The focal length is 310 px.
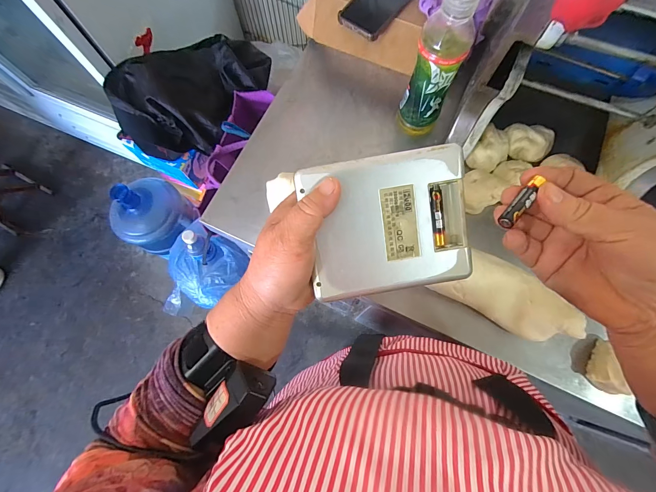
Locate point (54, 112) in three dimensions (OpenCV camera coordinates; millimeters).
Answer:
(-1094, -533, 1248)

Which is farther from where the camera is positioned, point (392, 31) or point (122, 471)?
point (392, 31)

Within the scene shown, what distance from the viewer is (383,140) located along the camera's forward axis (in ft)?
1.863

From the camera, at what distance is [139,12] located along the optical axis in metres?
0.798

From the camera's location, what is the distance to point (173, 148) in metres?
0.803

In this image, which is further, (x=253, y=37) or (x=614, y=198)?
(x=253, y=37)

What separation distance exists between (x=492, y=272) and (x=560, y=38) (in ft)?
0.891

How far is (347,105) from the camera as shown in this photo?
0.582m

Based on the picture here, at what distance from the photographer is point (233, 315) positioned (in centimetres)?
23.7

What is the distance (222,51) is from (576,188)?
2.664ft

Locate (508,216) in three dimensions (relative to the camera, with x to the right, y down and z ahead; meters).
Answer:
(0.114, -0.019, 0.198)

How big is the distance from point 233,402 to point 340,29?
0.586 metres

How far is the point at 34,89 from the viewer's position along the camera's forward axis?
1170 millimetres

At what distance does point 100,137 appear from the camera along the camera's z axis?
1391 millimetres

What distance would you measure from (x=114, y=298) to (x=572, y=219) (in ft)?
4.991

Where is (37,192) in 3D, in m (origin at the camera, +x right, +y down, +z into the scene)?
(-1.325, -0.242, 1.427)

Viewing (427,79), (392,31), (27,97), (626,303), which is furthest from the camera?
(27,97)

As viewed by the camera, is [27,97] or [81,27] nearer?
[81,27]

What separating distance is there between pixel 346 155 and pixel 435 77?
179mm

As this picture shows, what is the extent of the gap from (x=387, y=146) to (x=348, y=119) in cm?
8.7

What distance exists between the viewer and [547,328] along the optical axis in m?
0.430

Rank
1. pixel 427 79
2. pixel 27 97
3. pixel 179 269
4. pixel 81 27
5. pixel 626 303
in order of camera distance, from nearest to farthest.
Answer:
pixel 626 303
pixel 427 79
pixel 81 27
pixel 179 269
pixel 27 97

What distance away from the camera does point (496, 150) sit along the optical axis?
1.663 feet
